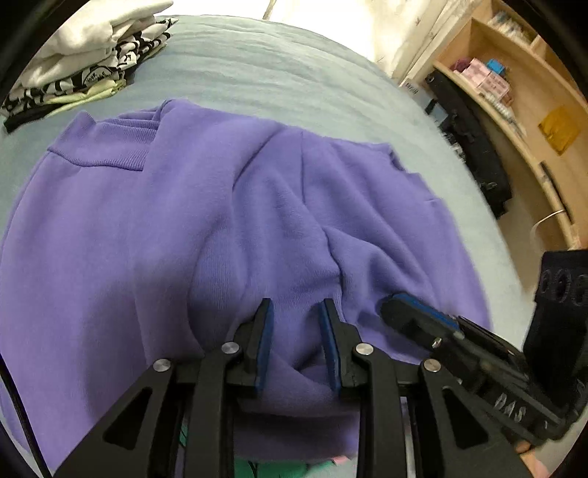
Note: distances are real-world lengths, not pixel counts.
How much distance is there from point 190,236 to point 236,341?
0.052 meters

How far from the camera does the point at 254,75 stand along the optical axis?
300 mm

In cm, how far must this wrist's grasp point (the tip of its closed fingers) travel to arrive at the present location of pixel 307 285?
1.7

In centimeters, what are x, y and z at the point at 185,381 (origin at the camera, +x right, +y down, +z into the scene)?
(-3.9, 4.7, 6.4)

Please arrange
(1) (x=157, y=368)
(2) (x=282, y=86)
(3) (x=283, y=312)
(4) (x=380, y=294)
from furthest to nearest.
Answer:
(2) (x=282, y=86), (4) (x=380, y=294), (3) (x=283, y=312), (1) (x=157, y=368)

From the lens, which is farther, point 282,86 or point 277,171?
point 282,86

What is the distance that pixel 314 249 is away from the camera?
13.2cm

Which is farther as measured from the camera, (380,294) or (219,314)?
(380,294)

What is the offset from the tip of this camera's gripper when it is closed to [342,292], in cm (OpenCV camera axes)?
(3.0, -0.8, 0.1)

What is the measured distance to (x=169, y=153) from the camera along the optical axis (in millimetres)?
120

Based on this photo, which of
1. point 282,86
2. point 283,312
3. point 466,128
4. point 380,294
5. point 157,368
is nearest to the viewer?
point 157,368

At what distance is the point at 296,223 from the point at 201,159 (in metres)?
0.071

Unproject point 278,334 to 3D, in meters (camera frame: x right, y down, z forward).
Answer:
(-0.008, 0.044, 0.110)

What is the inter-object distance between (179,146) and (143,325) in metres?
0.111

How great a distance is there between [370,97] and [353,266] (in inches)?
20.81

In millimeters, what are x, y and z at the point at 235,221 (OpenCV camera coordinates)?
(-33, -16, 127)

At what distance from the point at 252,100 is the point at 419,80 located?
123.0 cm

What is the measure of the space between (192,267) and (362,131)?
0.354 metres

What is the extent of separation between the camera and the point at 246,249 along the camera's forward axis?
121 millimetres

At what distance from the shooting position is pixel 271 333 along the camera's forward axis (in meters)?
0.095

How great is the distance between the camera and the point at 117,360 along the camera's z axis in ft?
0.294

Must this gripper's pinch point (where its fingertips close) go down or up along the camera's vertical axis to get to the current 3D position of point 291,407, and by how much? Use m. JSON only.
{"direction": "down", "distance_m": 0.033}

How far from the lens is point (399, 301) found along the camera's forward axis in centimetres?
12.6

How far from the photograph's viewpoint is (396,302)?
12.7 centimetres

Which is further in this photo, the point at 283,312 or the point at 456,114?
the point at 456,114

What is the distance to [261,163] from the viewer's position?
153 mm

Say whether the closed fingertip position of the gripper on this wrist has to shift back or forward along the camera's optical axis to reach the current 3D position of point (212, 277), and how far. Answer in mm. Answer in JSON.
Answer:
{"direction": "back", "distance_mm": 33}
